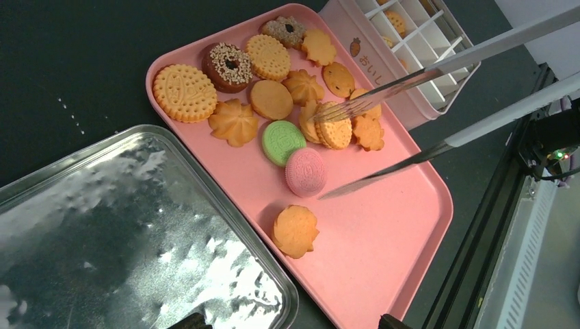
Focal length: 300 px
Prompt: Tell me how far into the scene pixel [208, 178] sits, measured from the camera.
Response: 21.9cm

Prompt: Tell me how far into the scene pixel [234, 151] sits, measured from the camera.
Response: 24.5cm

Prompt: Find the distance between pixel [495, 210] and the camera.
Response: 41.0cm

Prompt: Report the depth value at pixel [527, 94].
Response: 60.0cm

